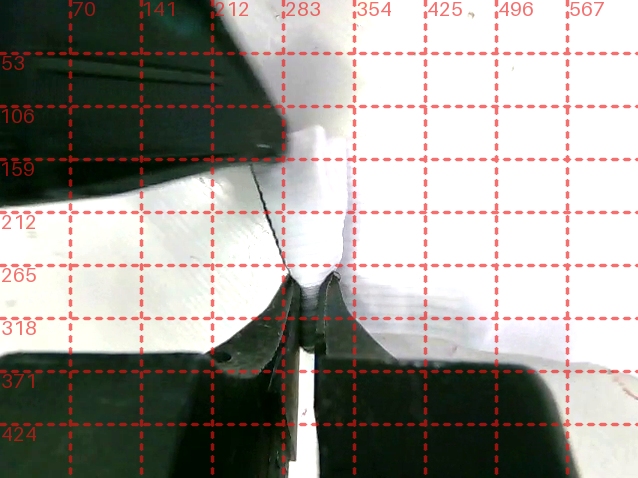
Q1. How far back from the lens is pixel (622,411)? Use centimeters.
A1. 13.2cm

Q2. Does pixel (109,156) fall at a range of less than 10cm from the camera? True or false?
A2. True

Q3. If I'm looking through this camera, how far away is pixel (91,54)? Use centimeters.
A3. 7.6cm

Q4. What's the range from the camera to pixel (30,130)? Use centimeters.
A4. 6.8cm

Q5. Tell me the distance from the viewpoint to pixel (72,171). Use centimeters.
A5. 7.4cm

